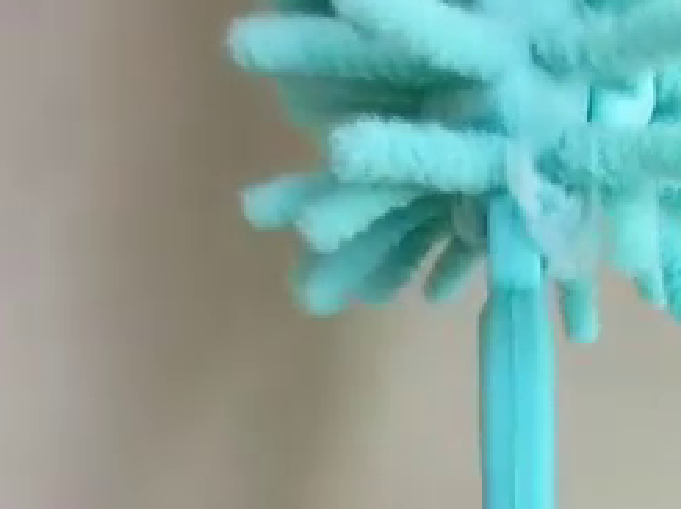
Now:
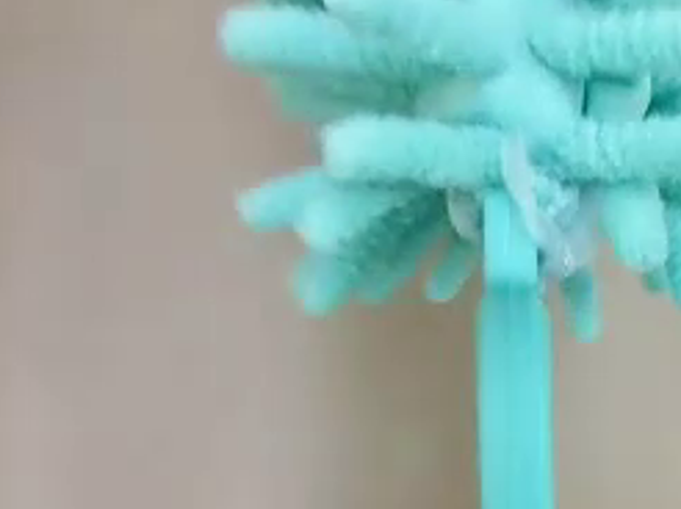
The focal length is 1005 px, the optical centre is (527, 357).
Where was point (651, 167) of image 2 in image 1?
moved
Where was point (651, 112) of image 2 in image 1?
moved
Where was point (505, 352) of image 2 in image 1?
moved
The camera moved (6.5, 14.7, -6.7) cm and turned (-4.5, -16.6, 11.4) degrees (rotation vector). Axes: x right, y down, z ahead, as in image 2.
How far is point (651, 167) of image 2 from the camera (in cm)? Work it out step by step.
In image 1: it moved, so can't triangulate
Depth ≈ 12.3 cm
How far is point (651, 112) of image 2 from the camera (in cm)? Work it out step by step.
In image 1: it moved, so can't triangulate
Depth ≈ 12.6 cm
